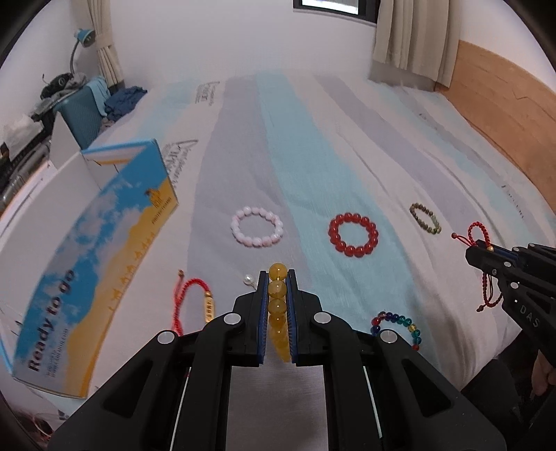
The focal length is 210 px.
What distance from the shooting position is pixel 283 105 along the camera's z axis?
66.5cm

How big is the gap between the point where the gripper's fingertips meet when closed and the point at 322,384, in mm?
135

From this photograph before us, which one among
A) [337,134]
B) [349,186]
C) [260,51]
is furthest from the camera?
[260,51]

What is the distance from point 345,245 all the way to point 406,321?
0.423ft

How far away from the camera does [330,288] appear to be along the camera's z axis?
23.9 centimetres

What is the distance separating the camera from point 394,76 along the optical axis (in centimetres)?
96.1

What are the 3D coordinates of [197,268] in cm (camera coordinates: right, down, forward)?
(-9.7, 5.0, 24.8)

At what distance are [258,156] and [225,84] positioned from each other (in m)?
0.673

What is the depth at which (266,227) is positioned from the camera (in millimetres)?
297

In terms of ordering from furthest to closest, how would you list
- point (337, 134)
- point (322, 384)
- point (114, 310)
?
point (337, 134) > point (114, 310) > point (322, 384)

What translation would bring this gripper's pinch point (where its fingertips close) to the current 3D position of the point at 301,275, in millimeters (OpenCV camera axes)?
(30, 22, 117)

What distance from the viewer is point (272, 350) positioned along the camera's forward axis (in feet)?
0.613

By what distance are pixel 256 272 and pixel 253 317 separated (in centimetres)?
17.0

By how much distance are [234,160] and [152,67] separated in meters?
0.998

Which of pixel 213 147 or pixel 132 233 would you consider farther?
pixel 213 147

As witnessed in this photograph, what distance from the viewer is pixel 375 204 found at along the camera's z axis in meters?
0.329

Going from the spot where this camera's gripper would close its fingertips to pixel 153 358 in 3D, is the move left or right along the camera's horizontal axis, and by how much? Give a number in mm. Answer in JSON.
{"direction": "left", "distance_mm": 39}

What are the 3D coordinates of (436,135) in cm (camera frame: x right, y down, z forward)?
(65.1, -37.7, 62.5)

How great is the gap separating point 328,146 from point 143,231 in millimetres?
424

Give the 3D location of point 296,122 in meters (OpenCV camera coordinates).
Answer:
(0.058, -0.305, 0.564)

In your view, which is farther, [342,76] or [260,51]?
[342,76]

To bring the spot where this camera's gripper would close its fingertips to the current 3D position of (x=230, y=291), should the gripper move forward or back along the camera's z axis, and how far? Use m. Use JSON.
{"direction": "forward", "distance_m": 0.101}

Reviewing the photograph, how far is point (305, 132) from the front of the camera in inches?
20.62

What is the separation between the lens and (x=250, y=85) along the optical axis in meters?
0.810

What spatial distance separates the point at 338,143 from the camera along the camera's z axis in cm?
48.6

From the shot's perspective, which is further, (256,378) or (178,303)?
(178,303)

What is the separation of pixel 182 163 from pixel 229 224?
0.227m
